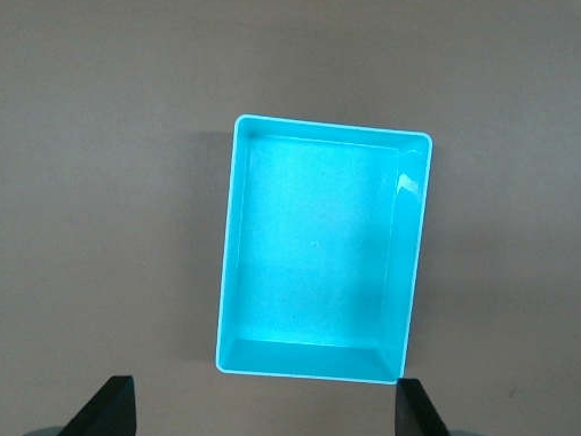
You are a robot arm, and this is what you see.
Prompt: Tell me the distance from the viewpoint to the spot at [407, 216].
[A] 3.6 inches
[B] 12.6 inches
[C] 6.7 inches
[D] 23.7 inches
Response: [D] 23.7 inches

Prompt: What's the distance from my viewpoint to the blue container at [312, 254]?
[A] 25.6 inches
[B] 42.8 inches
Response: [A] 25.6 inches

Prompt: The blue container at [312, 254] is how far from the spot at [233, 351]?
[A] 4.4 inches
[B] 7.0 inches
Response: [B] 7.0 inches

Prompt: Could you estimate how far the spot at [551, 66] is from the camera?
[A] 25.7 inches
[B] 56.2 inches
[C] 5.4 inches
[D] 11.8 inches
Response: [A] 25.7 inches

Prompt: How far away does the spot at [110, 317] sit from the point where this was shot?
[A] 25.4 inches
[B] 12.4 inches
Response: [A] 25.4 inches

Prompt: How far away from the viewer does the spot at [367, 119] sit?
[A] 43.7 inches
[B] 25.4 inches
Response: [B] 25.4 inches

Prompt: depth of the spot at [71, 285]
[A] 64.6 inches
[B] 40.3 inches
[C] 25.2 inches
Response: [C] 25.2 inches

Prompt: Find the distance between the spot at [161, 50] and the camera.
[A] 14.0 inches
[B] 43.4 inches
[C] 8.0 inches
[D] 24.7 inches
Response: [D] 24.7 inches

